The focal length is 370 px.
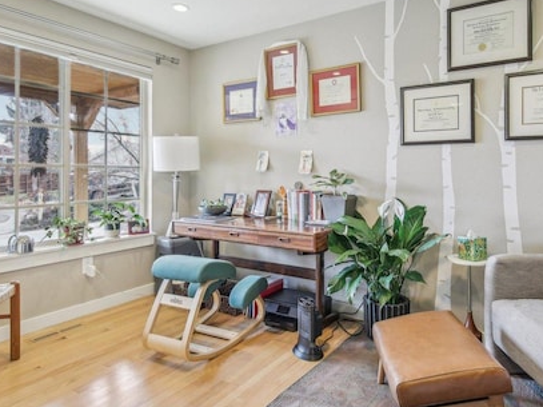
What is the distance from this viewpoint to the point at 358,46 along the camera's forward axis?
2.80 meters

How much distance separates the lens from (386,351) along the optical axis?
1.65m

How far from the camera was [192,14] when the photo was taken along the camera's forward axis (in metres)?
2.99

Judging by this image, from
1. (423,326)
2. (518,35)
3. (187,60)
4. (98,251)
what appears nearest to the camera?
(423,326)

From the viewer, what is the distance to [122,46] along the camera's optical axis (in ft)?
10.8

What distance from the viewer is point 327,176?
119 inches

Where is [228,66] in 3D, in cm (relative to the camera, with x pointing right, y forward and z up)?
(-39, 357, 133)

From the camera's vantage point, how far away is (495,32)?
2.24 metres

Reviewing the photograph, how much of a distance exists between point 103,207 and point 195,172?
93cm

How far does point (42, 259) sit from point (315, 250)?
2016 mm

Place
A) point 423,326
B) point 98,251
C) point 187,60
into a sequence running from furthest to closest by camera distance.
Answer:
point 187,60, point 98,251, point 423,326

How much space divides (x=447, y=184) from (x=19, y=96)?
10.4 ft

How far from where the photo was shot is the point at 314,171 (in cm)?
310

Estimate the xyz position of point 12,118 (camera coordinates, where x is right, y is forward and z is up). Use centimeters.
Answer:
(-185, 284, 62)

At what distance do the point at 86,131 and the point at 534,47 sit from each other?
11.1 feet

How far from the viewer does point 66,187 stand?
3.13m

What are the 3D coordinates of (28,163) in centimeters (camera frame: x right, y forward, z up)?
(-179, 293, 30)

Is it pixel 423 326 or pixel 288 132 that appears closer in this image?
pixel 423 326

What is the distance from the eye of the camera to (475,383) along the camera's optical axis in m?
1.38

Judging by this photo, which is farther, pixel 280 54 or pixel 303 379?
pixel 280 54

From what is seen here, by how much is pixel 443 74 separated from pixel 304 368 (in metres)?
2.14

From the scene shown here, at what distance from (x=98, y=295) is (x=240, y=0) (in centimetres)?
261

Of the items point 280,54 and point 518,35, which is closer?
point 518,35
